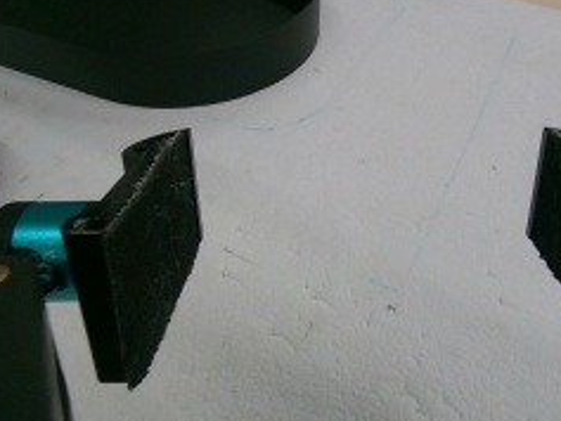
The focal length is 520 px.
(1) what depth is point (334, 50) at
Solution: 28.7 centimeters
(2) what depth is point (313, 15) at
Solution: 26.9 centimeters
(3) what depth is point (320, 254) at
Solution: 19.2 centimeters
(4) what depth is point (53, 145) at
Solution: 24.0 centimeters
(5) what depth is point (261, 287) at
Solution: 18.4 centimeters
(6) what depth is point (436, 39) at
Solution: 29.3 centimeters
